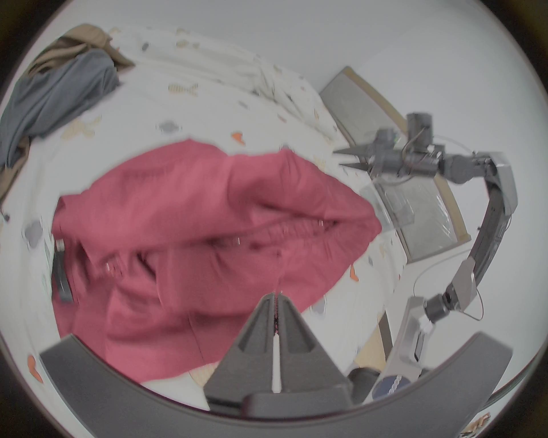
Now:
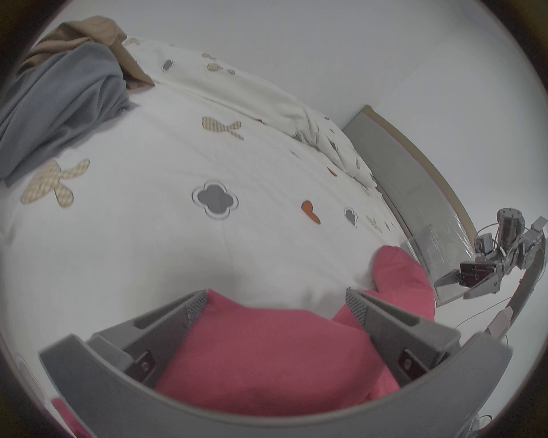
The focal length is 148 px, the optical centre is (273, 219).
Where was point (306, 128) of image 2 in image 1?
[262, 84]
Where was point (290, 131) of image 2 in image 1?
[248, 88]
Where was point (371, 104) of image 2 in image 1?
[352, 66]
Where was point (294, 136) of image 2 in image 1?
[251, 91]
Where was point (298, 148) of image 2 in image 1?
[252, 100]
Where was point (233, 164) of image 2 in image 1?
[185, 111]
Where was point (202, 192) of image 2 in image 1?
[162, 125]
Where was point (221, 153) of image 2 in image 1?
[178, 105]
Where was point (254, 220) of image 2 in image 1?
[190, 137]
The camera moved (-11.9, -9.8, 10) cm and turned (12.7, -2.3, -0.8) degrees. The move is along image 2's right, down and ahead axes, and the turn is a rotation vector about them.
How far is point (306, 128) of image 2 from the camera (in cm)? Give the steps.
Same point in image 1: (262, 84)
Lens distortion: too large to triangulate
Depth by eye: about 41.4 cm
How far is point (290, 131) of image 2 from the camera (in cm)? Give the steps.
Same point in image 1: (248, 88)
Lens distortion: too large to triangulate
Depth by eye: about 40.3 cm
